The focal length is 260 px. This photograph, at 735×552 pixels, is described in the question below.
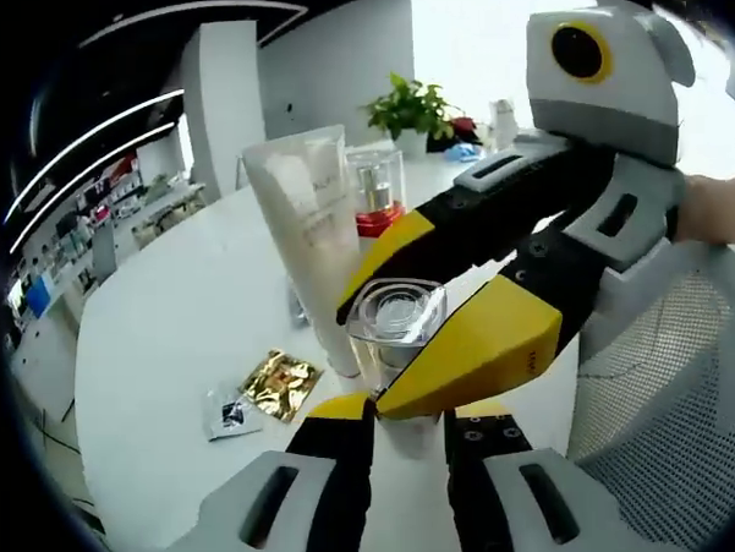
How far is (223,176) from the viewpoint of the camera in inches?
86.33

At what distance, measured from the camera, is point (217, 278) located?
38.9cm

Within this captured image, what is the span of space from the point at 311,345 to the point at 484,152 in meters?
1.075

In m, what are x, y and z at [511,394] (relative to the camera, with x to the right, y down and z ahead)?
(0.112, 0.095, 0.166)

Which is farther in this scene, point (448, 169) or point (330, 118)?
point (330, 118)

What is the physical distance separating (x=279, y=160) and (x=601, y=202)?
4.68 inches

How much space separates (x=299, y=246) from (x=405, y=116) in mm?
963

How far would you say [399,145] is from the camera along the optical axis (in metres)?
0.921

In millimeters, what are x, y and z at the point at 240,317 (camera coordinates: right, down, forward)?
(-162, 51, 297)

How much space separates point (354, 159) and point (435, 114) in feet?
3.123

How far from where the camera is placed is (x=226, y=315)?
305mm

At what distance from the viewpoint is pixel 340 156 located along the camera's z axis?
123mm

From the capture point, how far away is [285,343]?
0.253m

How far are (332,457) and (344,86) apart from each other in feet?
9.647

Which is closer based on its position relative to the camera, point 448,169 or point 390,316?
point 390,316

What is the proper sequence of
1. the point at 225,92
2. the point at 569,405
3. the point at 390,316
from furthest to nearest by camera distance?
the point at 225,92 > the point at 569,405 > the point at 390,316

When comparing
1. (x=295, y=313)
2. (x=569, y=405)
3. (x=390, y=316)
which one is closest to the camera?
(x=390, y=316)

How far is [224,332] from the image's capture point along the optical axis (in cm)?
27.8

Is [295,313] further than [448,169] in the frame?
No

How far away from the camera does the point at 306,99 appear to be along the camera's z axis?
7.940 feet

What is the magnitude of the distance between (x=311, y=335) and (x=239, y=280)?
7.45 inches

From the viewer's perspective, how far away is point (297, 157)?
0.336 ft

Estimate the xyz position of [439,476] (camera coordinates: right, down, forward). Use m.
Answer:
(0.044, 0.133, 0.129)
